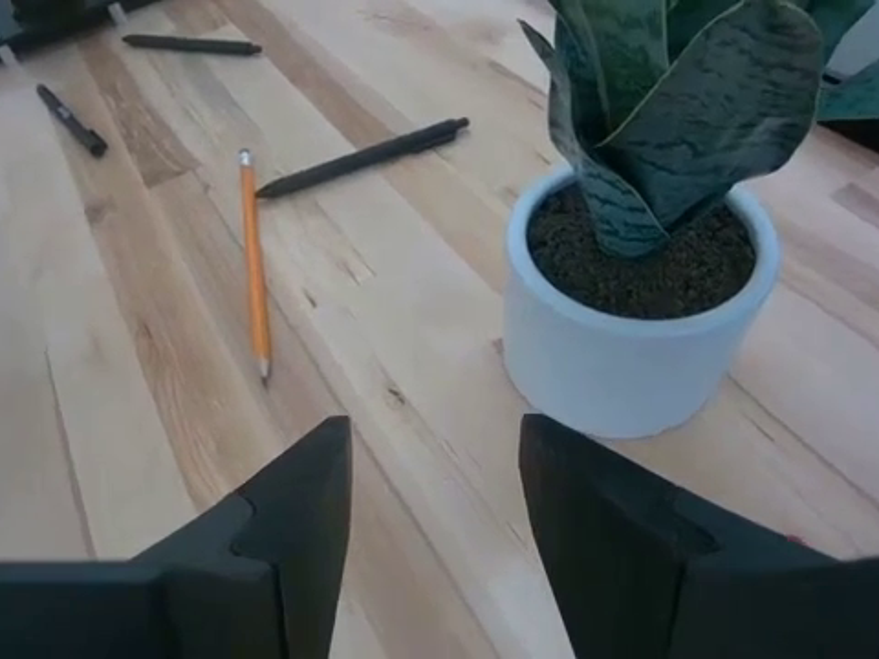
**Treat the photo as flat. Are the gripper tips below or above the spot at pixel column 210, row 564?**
above

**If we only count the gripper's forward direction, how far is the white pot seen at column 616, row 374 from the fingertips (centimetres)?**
10.1

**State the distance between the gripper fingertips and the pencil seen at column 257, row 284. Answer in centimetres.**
23.8

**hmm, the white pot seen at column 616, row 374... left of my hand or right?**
right

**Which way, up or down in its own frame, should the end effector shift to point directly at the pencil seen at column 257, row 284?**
down

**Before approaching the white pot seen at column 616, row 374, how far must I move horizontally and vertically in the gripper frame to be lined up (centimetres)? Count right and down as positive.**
(7.4, 3.4)

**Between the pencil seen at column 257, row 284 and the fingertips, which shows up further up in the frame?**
the pencil seen at column 257, row 284

